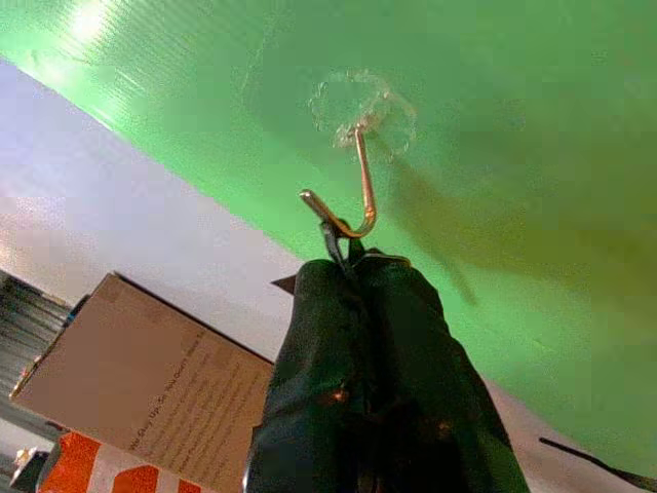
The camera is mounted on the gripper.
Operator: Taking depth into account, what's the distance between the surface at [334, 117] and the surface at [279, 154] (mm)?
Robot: 24 mm
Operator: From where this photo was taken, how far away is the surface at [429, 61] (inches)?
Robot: 3.1 in
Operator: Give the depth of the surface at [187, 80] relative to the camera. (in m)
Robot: 0.106 m
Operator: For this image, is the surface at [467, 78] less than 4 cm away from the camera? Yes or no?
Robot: no
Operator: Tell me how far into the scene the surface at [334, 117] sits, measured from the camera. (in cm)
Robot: 9.6 cm
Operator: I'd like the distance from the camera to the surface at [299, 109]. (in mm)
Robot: 98 mm
